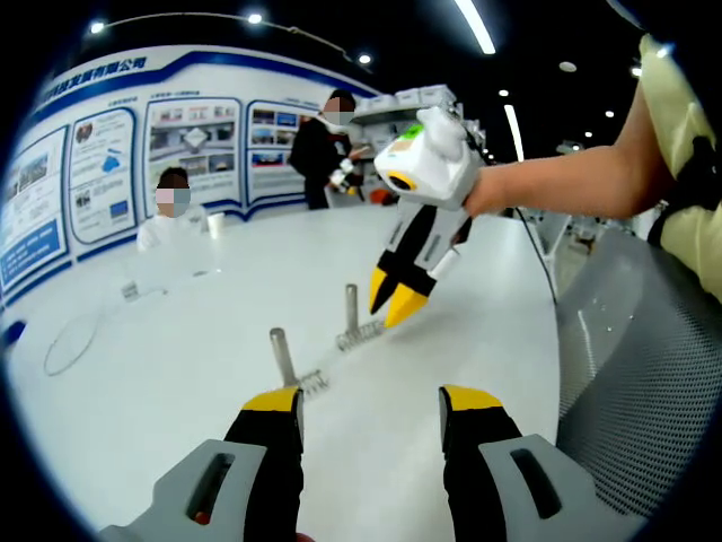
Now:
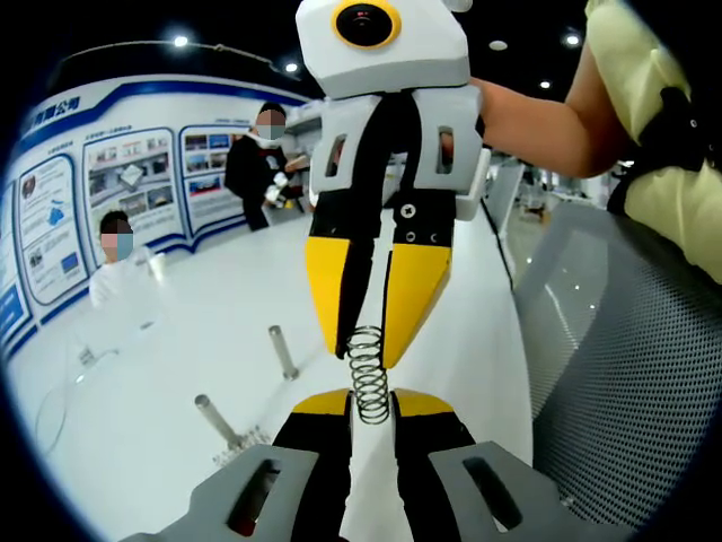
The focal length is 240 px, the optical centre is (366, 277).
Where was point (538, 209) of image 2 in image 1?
[588, 240]
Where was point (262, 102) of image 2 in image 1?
[332, 88]
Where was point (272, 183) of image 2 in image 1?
[338, 167]
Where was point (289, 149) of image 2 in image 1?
[355, 138]
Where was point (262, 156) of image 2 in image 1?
[331, 141]
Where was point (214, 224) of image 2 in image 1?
[272, 197]
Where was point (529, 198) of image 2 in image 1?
[581, 228]
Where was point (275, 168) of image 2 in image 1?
[342, 154]
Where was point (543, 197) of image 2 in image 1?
[594, 228]
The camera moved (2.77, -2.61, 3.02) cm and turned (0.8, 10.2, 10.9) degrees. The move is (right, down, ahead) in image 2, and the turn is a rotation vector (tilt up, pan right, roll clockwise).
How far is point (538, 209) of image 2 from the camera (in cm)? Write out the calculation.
In image 1: (588, 240)
Lens distortion: too large to triangulate
Depth ≈ 353.8 cm
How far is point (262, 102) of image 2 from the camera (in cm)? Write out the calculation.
In image 1: (332, 88)
Lens distortion: too large to triangulate
Depth ≈ 221.3 cm
